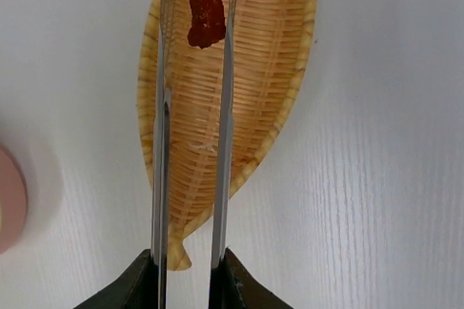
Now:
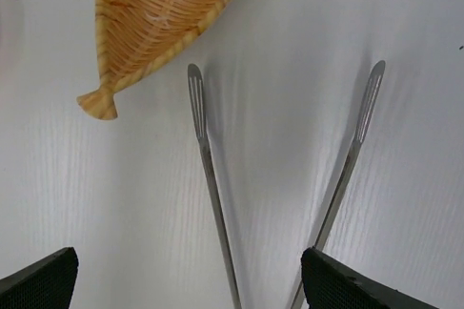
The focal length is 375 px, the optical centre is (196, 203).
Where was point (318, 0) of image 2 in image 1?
[364, 101]
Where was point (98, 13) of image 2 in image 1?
[148, 162]
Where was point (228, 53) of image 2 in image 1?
[280, 166]
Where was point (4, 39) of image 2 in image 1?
[41, 188]
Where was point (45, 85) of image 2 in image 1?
[92, 225]
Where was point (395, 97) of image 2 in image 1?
[463, 180]
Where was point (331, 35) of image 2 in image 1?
[383, 132]
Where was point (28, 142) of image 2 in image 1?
[84, 284]
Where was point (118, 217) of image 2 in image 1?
out of view
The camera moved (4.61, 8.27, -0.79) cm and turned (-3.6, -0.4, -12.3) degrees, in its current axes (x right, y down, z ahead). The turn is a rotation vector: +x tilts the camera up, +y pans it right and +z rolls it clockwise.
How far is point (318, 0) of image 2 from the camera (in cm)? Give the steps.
Match in image 1: (364, 101)
Lens distortion: small
With the camera's turn undone = (364, 101) rotated by (3.6, 0.4, 12.3) degrees = (391, 115)
Disparity in y = 115 - 0 = 115 px
Pixels from centre = 115 - 203 = -88 px
Depth = (focal length × move down - pixels from centre × move ahead) / disparity = (375 × 8.27 - (-88) × (-0.79)) / 115 = (3101.25 - 69.52) / 115 = 3031.73 / 115 = 26.4 cm
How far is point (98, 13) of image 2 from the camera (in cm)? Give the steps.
Match in image 1: (148, 162)
Lens distortion: small
With the camera's turn undone = (148, 162) rotated by (3.6, 0.4, 12.3) degrees = (163, 129)
Disparity in y = 129 - 13 = 116 px
Pixels from centre = 129 - 203 = -74 px
Depth = (focal length × move down - pixels from centre × move ahead) / disparity = (375 × 8.27 - (-74) × (-0.79)) / 116 = (3101.25 - 58.46) / 116 = 3042.79 / 116 = 26.2 cm
